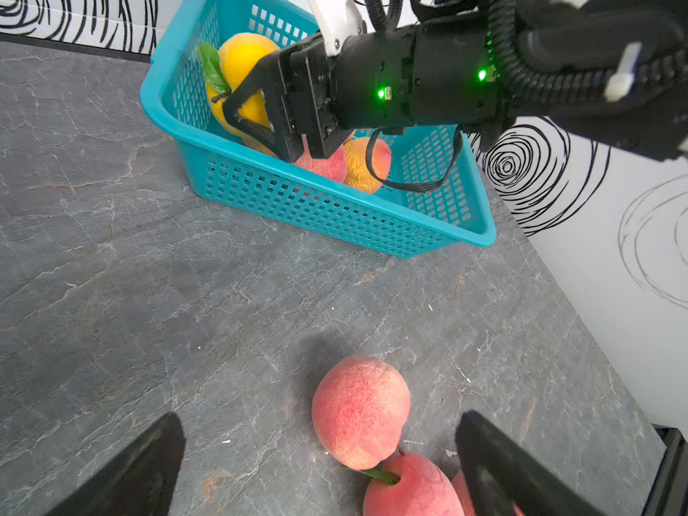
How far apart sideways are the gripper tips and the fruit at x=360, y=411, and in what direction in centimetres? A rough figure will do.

3 centimeters to the right

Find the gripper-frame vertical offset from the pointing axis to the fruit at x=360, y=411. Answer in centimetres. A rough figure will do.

10 centimeters down

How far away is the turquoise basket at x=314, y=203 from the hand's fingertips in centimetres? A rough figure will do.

21 centimeters

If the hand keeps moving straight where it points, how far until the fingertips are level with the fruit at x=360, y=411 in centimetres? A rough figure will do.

8 centimeters

